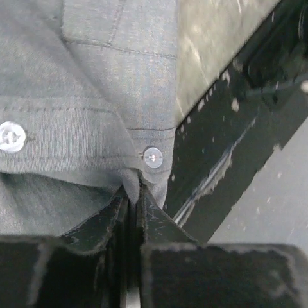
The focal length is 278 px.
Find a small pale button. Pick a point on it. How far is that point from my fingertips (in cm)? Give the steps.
Where the fingertips would meet: at (135, 188), depth ≈ 14.9 cm
Small pale button: at (152, 156), depth ≈ 17.0 cm
Ahead = object depth - fingertip depth = 17.0 - 14.9 = 2.1 cm
Right of the fingertips ≈ 0.9 cm
Down from the fingertips ≈ -1.7 cm
Total distance = √(ahead² + right² + down²) = √(2.1² + 0.9² + (-1.7)²) = 2.8 cm
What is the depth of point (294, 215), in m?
0.365
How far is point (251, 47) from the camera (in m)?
0.285
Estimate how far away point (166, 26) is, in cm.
16.7
